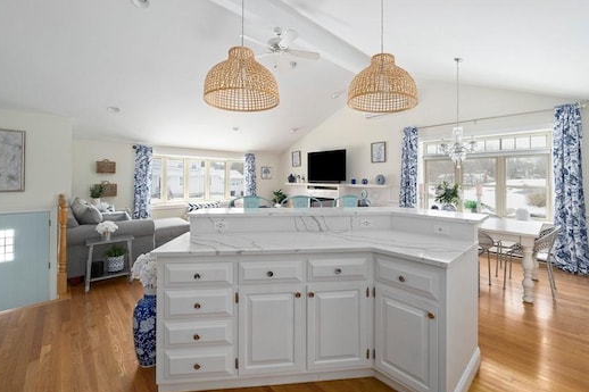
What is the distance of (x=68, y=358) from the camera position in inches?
95.8

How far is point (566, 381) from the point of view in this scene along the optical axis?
190 centimetres

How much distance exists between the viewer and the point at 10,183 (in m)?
4.12

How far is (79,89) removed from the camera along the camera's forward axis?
4.24 meters

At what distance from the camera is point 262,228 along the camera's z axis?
2.38 meters

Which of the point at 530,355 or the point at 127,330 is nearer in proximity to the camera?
the point at 530,355

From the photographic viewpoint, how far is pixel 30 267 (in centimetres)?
431

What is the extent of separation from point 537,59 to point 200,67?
4.14 metres

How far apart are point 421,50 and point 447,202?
214 centimetres

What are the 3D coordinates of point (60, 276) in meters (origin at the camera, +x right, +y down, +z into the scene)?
(-2.80, 0.96, 3.89)

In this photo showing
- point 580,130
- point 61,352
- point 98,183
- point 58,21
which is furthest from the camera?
point 98,183

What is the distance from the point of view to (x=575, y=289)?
338cm

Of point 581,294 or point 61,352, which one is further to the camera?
point 581,294

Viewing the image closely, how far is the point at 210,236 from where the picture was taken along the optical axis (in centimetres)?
222

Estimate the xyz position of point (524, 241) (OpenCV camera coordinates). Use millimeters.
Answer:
(2456, 477, 3000)

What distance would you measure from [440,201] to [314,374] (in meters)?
3.23

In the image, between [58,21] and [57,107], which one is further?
[57,107]

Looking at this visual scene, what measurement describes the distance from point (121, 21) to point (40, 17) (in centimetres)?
66

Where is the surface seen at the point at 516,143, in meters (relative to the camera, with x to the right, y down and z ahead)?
(3.69, -0.87, 4.58)

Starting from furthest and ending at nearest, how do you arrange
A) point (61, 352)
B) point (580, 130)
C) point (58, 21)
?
1. point (580, 130)
2. point (58, 21)
3. point (61, 352)

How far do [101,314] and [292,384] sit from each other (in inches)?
89.4

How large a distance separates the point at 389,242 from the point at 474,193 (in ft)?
13.5

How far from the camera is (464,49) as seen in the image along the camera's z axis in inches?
119
